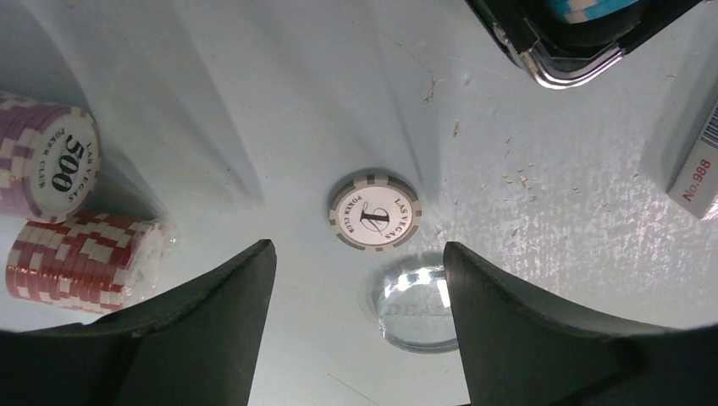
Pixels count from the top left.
How far apart sideways are the gripper tips and the grey-and-white poker chip at 375,211, and in what direction in mm? Roughly is fine.
Answer:
Right: 9 mm.
